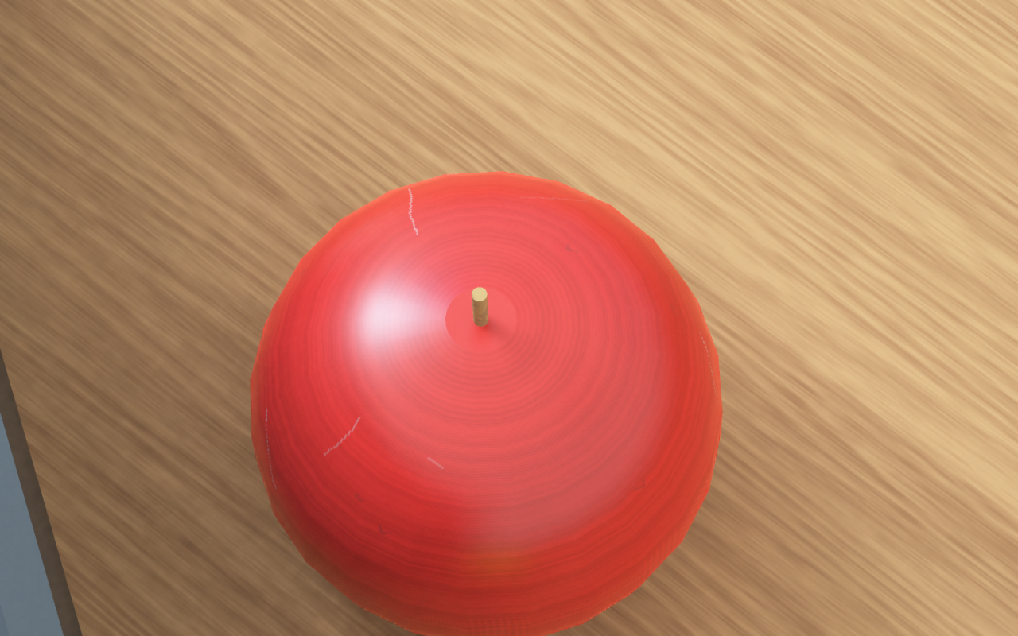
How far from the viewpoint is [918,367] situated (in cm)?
72.6

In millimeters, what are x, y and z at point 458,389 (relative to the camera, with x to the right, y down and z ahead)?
(-8, 12, 646)

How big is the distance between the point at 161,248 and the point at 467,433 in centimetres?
11.5

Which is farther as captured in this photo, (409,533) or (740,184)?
(740,184)

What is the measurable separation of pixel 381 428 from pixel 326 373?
0.047 ft

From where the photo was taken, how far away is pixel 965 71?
2.462ft

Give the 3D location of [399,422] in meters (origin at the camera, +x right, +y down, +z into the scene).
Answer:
(-0.018, 0.017, 0.647)

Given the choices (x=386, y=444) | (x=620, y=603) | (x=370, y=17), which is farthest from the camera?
(x=370, y=17)

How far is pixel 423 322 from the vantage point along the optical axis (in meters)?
0.65

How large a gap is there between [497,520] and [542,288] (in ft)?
0.13

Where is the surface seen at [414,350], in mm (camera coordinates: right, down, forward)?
(-15, 5, 648)

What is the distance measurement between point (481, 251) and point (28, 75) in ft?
0.45

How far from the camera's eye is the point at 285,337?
0.66 m

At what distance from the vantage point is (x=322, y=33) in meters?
0.76

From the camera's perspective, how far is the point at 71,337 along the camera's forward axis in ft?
2.40

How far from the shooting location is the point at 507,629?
0.67 meters

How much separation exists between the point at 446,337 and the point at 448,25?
0.405 feet

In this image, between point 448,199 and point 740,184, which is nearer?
point 448,199

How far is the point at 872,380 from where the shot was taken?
725mm

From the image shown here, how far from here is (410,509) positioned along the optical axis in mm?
649

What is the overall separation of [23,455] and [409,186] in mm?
81

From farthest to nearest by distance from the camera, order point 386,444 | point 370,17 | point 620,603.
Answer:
point 370,17 > point 620,603 > point 386,444
